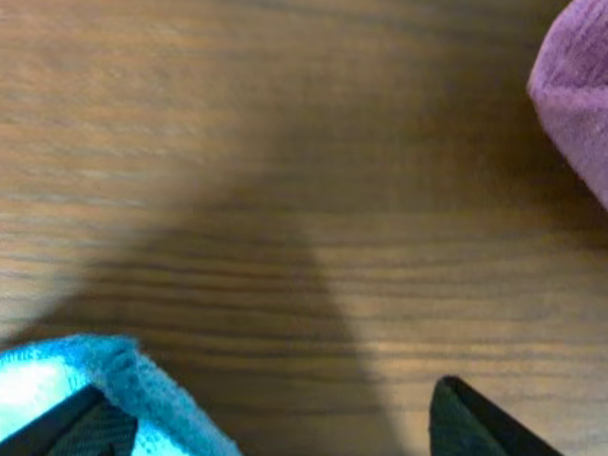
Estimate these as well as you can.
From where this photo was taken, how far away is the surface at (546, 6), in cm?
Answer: 17.2 cm
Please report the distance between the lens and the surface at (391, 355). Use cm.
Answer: 16.1 cm
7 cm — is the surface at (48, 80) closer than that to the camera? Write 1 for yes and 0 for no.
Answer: 0
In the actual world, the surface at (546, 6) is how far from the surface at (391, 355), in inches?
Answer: 5.3 in
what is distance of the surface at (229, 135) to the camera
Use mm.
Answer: 156 mm
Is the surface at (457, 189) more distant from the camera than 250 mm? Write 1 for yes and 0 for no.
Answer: 0
